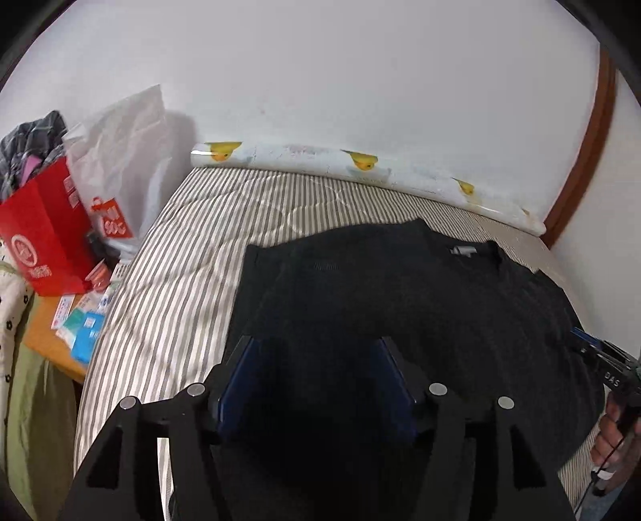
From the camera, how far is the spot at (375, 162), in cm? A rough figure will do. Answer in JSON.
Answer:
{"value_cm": 40}
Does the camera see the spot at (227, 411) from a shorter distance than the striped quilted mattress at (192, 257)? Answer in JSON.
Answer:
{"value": true}
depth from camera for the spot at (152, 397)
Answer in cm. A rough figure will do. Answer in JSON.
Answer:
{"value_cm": 14}
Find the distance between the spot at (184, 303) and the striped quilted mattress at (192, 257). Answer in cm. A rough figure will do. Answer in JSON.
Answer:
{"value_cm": 6}
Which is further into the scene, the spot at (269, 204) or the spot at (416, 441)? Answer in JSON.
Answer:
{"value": "spot at (269, 204)"}
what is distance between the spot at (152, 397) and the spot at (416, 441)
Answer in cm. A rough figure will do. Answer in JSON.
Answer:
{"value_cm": 18}
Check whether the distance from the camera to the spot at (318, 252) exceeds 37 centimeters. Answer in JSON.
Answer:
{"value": false}
